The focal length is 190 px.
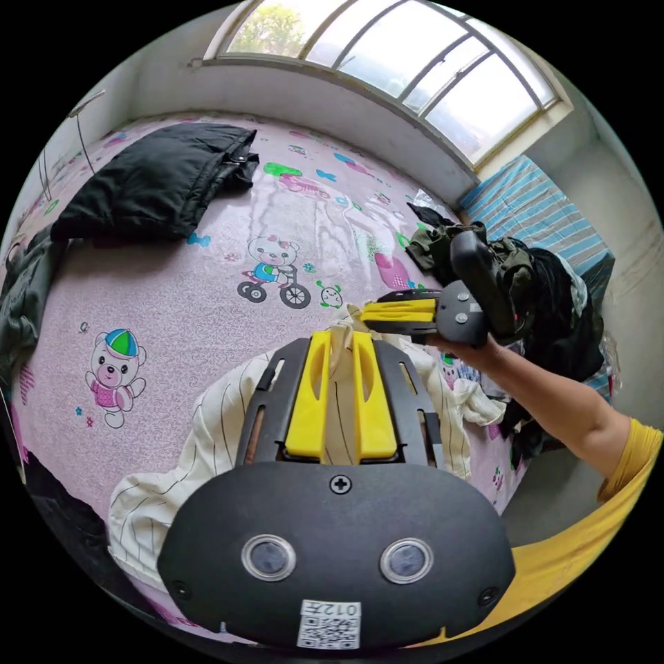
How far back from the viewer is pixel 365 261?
40.5cm

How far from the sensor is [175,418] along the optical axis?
0.16 m

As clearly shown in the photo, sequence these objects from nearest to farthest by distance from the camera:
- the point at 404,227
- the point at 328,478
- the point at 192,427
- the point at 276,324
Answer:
the point at 328,478 → the point at 192,427 → the point at 276,324 → the point at 404,227

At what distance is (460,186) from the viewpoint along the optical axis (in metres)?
1.04

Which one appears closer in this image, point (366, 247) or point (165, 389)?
point (165, 389)

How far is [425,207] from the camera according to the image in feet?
2.55

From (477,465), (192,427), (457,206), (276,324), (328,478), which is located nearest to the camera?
(328,478)

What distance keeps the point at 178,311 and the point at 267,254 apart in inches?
6.64

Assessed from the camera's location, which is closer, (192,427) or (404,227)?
(192,427)

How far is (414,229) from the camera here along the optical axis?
61.6 centimetres

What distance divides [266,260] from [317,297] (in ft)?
0.35

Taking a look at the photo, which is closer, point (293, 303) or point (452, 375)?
point (293, 303)

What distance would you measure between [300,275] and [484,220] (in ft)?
5.05

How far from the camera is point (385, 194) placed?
2.145 ft

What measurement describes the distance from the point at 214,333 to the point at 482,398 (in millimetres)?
568

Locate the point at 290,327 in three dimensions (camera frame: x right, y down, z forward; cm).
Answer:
(-6.5, -1.5, 27.2)

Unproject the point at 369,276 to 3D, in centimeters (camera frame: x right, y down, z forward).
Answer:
(6.9, -12.8, 39.0)

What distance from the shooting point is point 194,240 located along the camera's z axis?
24.6 cm

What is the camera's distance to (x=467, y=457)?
28.9cm

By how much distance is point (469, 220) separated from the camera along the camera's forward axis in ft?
3.73

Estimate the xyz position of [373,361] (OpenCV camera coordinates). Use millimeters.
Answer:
(19, 12, 97)

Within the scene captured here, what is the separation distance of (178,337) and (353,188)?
2.192ft

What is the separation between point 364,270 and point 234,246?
25.7cm
